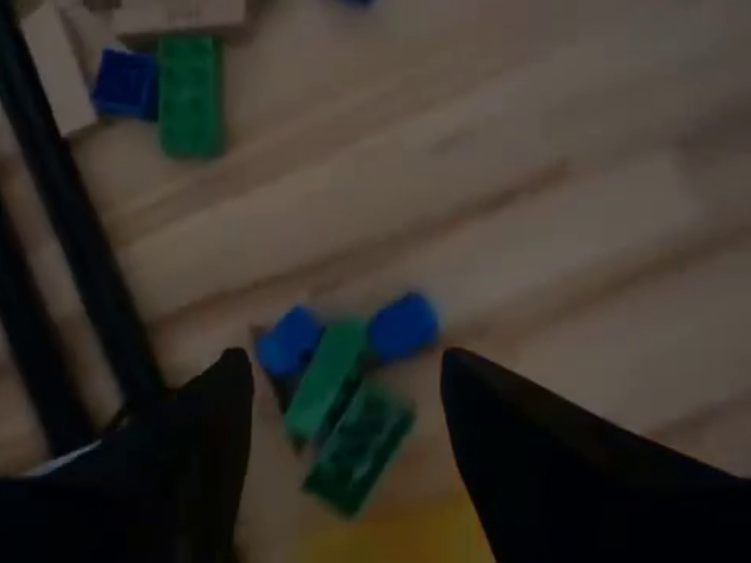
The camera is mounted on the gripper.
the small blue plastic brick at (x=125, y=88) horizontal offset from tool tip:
11.2 centimetres to the left
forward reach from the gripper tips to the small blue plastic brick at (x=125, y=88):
20.7 centimetres
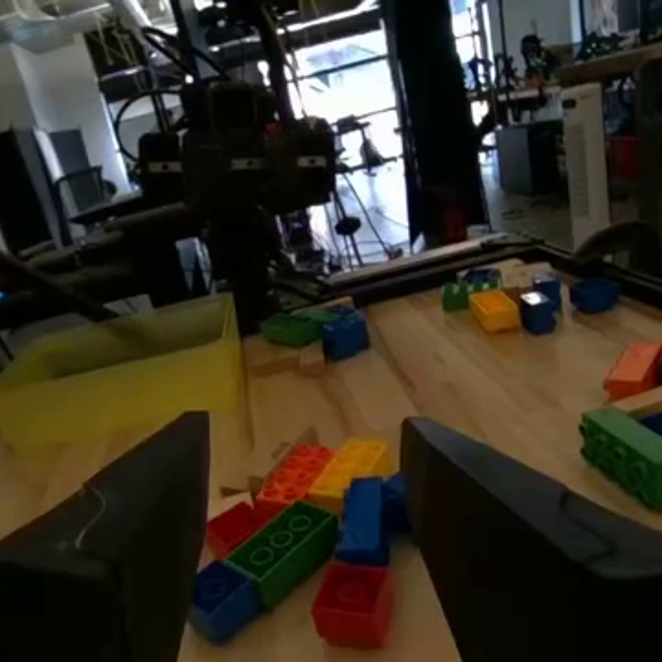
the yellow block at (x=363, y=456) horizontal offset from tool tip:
6.1 centimetres to the right
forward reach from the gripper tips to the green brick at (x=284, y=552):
17.1 centimetres
